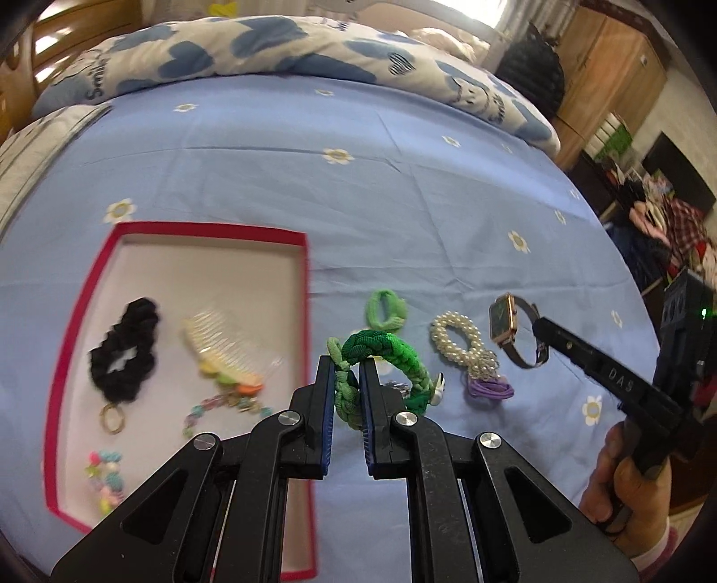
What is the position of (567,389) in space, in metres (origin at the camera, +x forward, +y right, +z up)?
(0.255, 0.283, -0.120)

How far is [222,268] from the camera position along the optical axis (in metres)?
0.240

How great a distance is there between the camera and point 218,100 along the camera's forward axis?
1.387 ft

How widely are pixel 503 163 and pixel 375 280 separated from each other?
0.598 metres

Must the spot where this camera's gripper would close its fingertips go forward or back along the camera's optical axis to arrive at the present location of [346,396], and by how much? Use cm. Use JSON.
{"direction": "back", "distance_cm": 1.8}

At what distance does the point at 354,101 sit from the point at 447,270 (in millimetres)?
495

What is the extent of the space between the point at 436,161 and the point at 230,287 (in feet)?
1.411

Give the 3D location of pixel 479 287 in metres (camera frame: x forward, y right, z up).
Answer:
(0.311, 0.163, 0.010)

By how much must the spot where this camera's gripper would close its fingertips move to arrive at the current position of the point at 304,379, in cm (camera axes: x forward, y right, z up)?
(6.3, -3.0, -2.6)

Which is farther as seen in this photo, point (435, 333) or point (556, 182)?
point (556, 182)

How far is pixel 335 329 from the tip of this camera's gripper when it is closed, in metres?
0.108

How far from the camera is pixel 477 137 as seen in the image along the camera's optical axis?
0.633 meters

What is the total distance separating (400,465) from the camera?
0.063m

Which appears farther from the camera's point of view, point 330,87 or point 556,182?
point 556,182

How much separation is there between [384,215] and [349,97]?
0.438 meters

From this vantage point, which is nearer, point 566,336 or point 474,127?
point 566,336

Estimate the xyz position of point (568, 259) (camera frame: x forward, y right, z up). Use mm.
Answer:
(431, 460, 75)

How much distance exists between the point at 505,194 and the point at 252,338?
0.545 meters

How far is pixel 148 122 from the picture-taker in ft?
1.133

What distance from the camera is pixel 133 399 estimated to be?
0.511 feet

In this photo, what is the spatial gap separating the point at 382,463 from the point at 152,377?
0.195 m

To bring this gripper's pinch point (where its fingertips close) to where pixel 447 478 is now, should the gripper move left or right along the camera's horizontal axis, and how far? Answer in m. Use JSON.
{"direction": "right", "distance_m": 0.024}

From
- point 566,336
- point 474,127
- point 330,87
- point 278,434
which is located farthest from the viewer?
point 474,127

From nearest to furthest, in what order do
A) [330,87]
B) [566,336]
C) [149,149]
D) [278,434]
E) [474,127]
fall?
1. [278,434]
2. [566,336]
3. [149,149]
4. [330,87]
5. [474,127]

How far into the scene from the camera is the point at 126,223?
211 millimetres

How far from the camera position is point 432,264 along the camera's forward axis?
12.18 inches

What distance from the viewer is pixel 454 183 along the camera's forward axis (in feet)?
1.404
